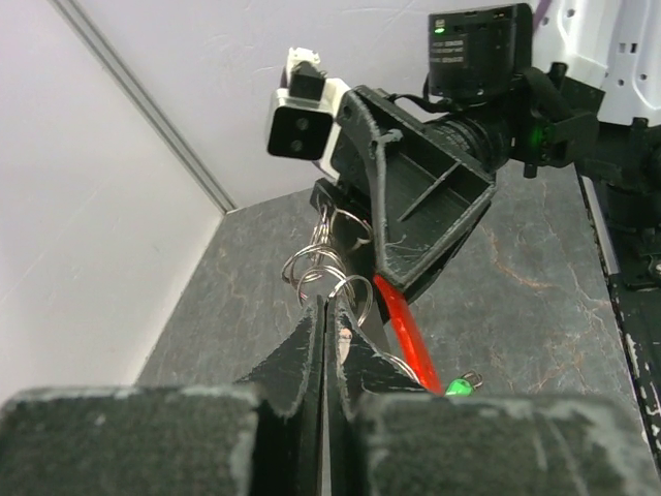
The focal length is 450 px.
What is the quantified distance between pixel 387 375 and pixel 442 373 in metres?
0.446

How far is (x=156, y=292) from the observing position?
2.809 feet

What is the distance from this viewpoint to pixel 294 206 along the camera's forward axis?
91.0 centimetres

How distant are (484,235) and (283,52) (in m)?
0.466

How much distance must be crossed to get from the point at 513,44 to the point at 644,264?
314 millimetres

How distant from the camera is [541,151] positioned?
1.058 ft

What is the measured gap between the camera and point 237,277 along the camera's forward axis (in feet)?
2.707

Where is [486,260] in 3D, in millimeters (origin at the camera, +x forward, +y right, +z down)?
(580, 204, 17)

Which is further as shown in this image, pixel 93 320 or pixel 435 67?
pixel 93 320

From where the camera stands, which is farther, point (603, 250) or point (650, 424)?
point (603, 250)

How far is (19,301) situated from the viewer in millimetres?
646

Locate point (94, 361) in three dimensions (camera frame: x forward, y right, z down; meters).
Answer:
(0.726, -0.386, 0.185)

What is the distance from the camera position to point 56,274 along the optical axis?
0.700m

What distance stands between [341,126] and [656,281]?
0.388m

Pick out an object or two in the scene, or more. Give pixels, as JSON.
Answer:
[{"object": "keyring", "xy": [329, 270]}, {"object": "red tag", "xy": [404, 336]}]

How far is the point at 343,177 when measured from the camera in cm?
29.2

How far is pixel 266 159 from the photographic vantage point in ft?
3.124

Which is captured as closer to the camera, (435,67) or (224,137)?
(435,67)
